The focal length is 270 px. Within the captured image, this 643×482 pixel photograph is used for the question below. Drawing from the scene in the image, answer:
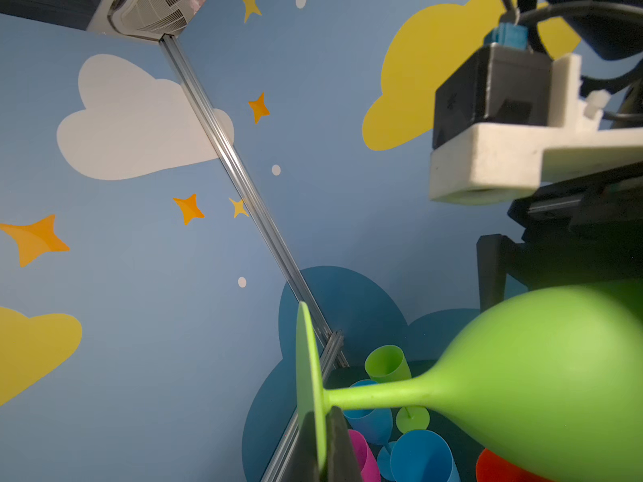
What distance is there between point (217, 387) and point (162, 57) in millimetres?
687

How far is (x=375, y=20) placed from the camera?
1.725 feet

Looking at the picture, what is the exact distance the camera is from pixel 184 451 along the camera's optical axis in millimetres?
435

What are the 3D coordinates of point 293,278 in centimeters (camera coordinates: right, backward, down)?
(-8.5, -79.0, 10.9)

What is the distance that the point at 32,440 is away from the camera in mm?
304

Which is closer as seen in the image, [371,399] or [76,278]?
[371,399]

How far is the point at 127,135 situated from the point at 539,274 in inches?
25.43

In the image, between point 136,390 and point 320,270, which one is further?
point 320,270

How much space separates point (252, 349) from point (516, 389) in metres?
0.605

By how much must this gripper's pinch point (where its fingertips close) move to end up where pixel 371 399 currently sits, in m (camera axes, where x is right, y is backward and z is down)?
(0.021, -0.013, -0.002)

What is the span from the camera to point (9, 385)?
30.6cm

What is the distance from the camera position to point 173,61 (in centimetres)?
65.8

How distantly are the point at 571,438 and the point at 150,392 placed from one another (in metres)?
0.525

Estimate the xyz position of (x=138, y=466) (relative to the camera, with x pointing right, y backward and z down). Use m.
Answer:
(-0.278, -0.377, 0.319)

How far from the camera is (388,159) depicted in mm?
603

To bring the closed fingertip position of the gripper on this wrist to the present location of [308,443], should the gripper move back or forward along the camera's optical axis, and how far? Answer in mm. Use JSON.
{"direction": "back", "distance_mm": 17}

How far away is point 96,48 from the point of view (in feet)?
1.735

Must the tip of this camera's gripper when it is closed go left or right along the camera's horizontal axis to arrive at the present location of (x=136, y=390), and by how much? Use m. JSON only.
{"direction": "left", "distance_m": 0.293}

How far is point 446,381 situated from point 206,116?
0.746 m

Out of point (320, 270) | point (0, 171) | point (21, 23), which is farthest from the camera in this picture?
point (320, 270)

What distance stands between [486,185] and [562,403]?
7.4 centimetres

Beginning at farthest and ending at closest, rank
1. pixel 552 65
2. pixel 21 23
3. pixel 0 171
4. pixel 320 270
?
pixel 320 270
pixel 21 23
pixel 0 171
pixel 552 65

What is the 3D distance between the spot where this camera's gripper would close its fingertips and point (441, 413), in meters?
0.054

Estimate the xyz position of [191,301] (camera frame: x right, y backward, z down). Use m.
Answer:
(-0.259, -0.529, 0.115)

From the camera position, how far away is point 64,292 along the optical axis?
376 millimetres

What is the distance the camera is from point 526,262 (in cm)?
16.3

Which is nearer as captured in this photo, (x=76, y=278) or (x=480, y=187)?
(x=480, y=187)
